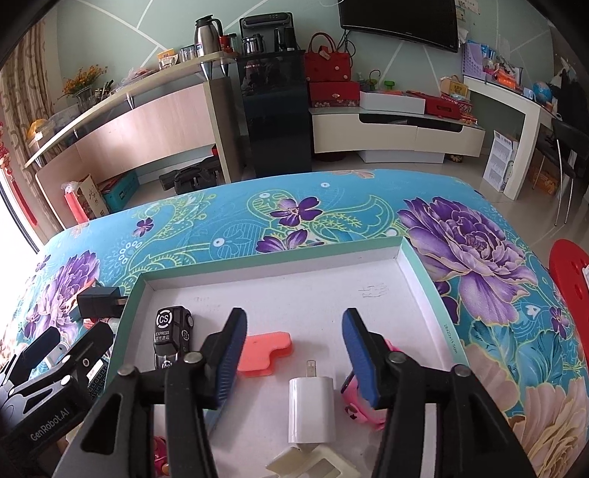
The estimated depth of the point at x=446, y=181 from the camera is 35.1 centimeters.
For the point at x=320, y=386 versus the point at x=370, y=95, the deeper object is the point at x=370, y=95.
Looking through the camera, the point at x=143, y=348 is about 17.9 centimeters away.
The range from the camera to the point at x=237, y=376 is 15.8 centimeters.
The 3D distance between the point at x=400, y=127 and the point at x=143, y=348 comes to 146.4 centimeters.
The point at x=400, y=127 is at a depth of 115.3 centimeters.
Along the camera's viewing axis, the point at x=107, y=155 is 114.7 centimeters out.
